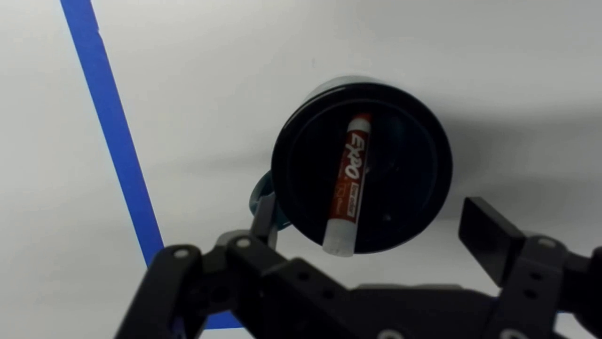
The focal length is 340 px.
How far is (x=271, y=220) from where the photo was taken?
0.136 meters

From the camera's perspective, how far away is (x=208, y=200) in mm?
311

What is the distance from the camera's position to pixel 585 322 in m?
0.113

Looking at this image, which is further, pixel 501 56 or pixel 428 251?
pixel 428 251

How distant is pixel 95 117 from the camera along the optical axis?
288 mm

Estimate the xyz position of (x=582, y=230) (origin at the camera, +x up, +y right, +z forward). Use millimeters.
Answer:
(-51, 243, 300)

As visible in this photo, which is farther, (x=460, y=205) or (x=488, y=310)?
(x=460, y=205)

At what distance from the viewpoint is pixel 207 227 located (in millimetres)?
322

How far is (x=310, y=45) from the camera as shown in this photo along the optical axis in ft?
0.842

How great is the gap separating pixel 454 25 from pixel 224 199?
0.229m

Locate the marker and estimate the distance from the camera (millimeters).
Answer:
(350,183), 207 millimeters

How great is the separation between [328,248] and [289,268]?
104 millimetres

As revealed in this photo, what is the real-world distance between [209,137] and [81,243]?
17.7cm

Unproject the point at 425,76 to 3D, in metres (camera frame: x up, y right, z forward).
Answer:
(0.071, 0.093, 0.261)

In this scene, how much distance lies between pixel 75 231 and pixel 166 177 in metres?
0.115

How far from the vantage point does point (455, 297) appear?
9.2 cm

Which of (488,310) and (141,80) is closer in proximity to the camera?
(488,310)

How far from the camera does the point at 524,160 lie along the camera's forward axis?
0.280 meters
